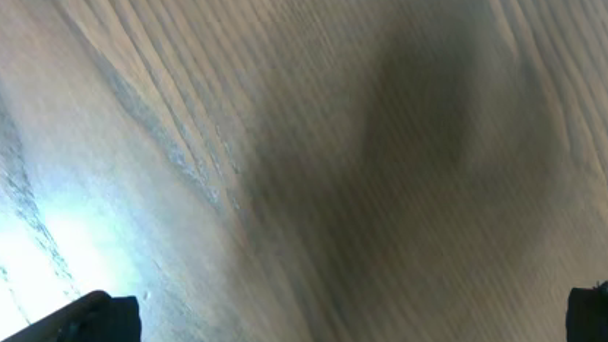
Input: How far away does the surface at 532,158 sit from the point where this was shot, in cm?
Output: about 25.7 cm
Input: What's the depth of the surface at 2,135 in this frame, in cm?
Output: about 20.8 cm
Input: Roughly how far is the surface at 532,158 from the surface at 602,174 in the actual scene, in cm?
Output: about 5.1 cm
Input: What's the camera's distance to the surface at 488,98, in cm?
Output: about 25.3 cm
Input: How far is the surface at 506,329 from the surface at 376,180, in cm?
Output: about 11.0 cm
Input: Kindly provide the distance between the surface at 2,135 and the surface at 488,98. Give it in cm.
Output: about 23.3 cm
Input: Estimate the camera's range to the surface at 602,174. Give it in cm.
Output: about 26.7 cm
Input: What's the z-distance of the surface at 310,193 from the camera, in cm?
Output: about 23.2 cm
